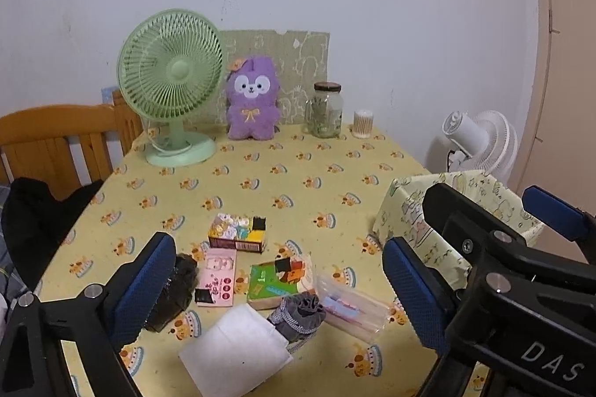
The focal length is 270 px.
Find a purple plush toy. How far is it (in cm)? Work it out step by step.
Location: (253, 103)
Endpoints: (228, 99), (277, 97)
Apparent span = √((277 - 228)² + (99 - 97)²) = 49 px
Actual span ≈ 12.8 cm
Depth = focal length · actual span / apparent span = 270 · 12.8 / 49 = 70.5 cm
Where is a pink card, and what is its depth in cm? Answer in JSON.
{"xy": [217, 274], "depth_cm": 29.5}
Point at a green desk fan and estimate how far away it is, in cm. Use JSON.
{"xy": [169, 81], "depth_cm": 44.2}
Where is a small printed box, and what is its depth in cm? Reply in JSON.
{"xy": [237, 238], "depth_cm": 33.6}
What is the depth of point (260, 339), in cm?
19.3
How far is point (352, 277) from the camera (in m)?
0.31
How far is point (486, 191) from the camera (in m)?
0.34
